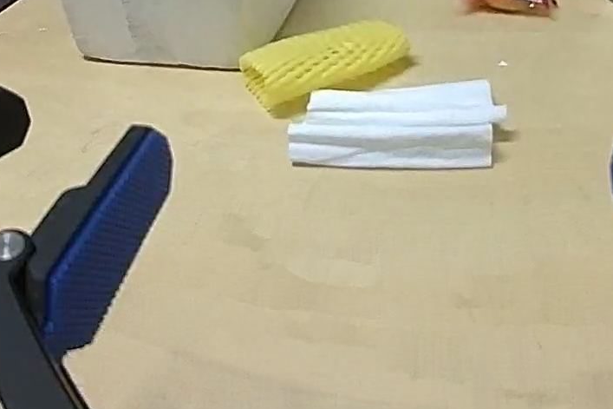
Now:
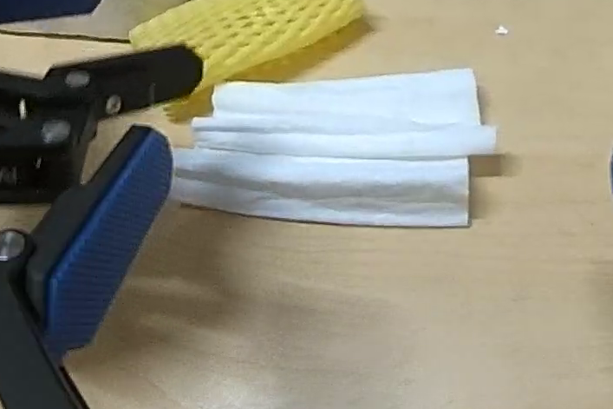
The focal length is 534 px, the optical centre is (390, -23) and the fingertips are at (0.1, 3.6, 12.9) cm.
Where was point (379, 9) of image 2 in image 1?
[416, 51]
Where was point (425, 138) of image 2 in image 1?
[462, 112]
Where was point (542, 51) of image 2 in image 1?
[531, 75]
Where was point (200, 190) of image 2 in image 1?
[307, 150]
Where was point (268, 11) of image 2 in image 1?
[347, 45]
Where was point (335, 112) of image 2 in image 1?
[402, 100]
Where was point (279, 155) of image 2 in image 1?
[365, 124]
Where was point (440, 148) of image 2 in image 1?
[471, 119]
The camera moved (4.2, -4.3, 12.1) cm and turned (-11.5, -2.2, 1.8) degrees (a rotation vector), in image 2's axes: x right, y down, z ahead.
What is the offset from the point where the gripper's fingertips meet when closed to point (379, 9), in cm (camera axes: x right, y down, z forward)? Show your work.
In image 1: (416, 51)
Lens distortion: small
With the camera's turn undone = (416, 51) rotated by (11.5, 2.2, -1.8) degrees = (437, -58)
Parallax in y = -58 - 9 = -67 px
Pixels from centre = -58 - (-23) = -35 px
Depth = (focal length * move down - pixels from centre * move ahead) / parallax = (534 * (-4.3) - (-35) * 12.1) / (-67) = (-2296.2 - (-423.5)) / (-67) = -1872.7 / (-67) = 28.0 cm
Right of the camera = (x - centre x) * depth / focal length = (379 - 390) * 28.0 / 534 = -0.6 cm
Down from the camera = (y - centre y) * depth / focal length = (9 - (-23)) * 28.0 / 534 = 1.7 cm
Offset = (right, down, depth) - fingertips = (-0.6, 1.7, 28.0) - (0.1, 3.6, 12.9) = (-0.7, -1.9, 15.1) cm
Between the fingers? no
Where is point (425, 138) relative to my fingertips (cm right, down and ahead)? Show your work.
In image 1: (462, 112)
Lens distortion: small
With the camera's turn undone = (462, 112) rotated by (11.5, 2.2, -1.8) degrees = (483, 0)
Parallax in y = 0 - 138 = -138 px
Pixels from centre = 0 - (-23) = 23 px
Depth = (focal length * move down - pixels from centre * move ahead) / parallax = (534 * (-4.3) - 23 * 12.1) / (-138) = (-2296.2 - 278.3) / (-138) = -2574.5 / (-138) = 18.7 cm
Right of the camera ≈ 1.3 cm
Down from the camera ≈ 5.8 cm
Offset = (right, down, depth) - fingertips = (1.3, 5.8, 18.7) - (0.1, 3.6, 12.9) = (1.2, 2.2, 5.8) cm
Between the fingers? no
